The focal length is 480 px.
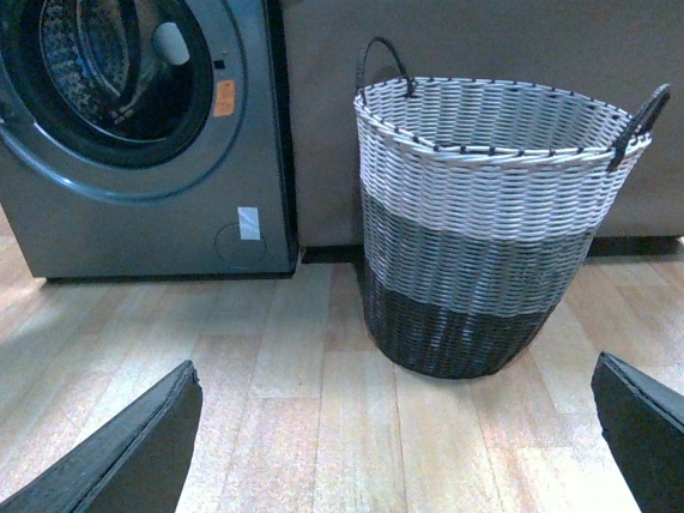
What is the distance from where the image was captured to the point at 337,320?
0.959 meters

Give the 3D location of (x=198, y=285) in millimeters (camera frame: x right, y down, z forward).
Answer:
(-323, 66, 1075)

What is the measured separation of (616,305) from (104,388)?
3.261ft

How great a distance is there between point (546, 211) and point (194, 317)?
0.703 metres

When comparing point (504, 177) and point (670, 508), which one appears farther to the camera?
point (504, 177)

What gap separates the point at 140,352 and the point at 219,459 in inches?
12.10

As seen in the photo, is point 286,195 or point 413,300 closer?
point 413,300

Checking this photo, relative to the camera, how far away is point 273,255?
104.2 centimetres

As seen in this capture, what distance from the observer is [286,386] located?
81.9 centimetres

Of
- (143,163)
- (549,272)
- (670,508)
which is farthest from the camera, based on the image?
(143,163)

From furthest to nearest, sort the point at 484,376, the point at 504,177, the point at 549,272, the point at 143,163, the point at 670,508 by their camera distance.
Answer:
the point at 143,163 > the point at 484,376 > the point at 549,272 > the point at 504,177 > the point at 670,508

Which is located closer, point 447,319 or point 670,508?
point 670,508

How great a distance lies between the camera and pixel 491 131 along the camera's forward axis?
0.891m

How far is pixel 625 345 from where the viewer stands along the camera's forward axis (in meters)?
0.874

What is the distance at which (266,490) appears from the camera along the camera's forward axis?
652mm

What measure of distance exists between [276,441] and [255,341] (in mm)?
240

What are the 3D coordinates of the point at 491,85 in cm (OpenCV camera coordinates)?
(27.0, -30.8, 85.8)

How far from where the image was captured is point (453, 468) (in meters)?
0.676

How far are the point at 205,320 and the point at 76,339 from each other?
250mm

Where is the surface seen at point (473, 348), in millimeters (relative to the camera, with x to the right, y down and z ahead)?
(211, 147, 758)

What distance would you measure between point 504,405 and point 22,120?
38.93 inches

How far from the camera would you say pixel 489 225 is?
0.636 m

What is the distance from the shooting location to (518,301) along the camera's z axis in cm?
70.6
